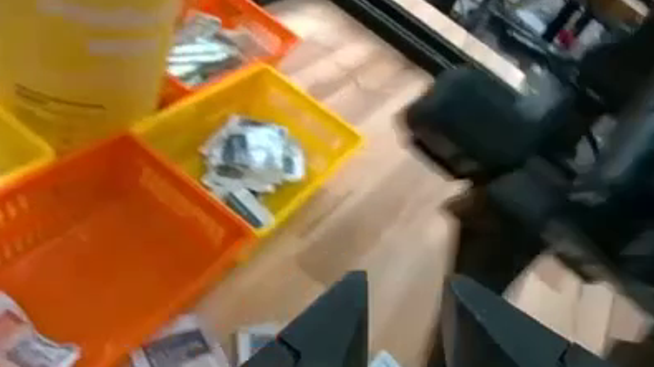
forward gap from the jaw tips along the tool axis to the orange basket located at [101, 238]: 0.225 m.
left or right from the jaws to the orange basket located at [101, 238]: Left.
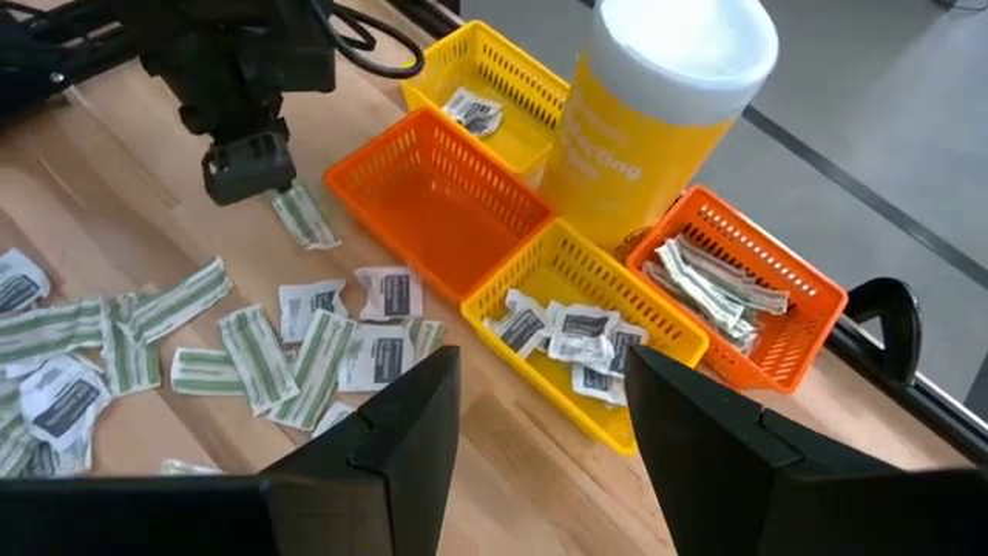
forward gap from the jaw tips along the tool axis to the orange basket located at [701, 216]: 0.336 m.
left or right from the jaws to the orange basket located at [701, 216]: Right.
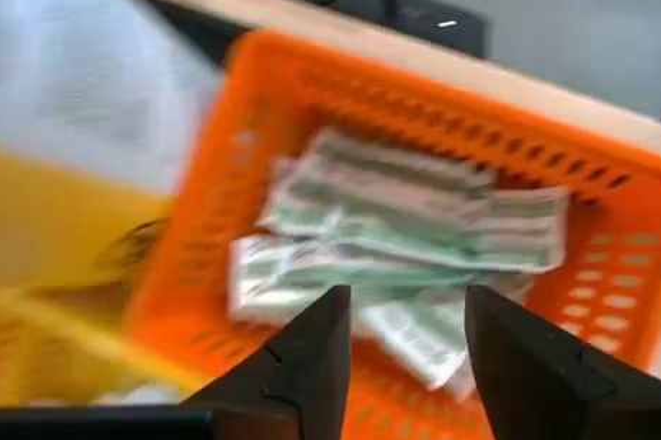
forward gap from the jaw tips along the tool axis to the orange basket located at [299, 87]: 0.085 m.
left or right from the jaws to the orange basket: Left.
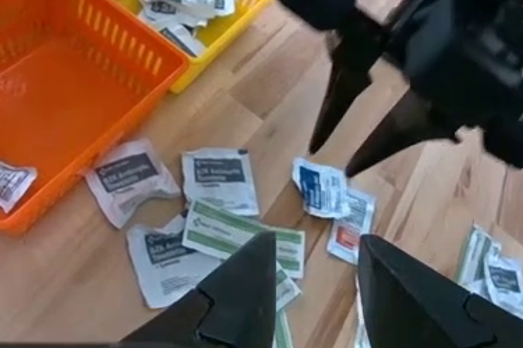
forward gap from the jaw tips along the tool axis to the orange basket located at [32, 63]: 0.218 m.
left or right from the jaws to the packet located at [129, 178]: Left.
